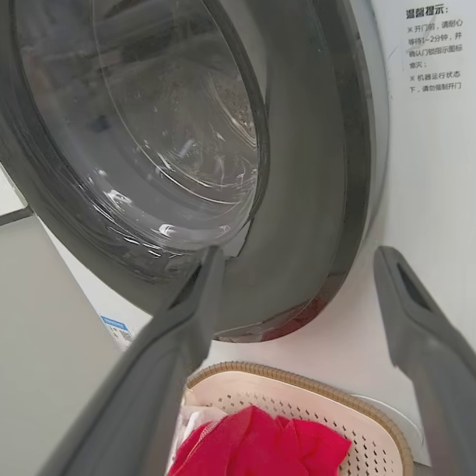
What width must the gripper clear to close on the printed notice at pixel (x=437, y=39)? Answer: About 0.034 m.
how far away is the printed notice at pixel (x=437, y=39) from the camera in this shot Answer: About 0.216 m.
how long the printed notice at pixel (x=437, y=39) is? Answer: About 0.049 m.
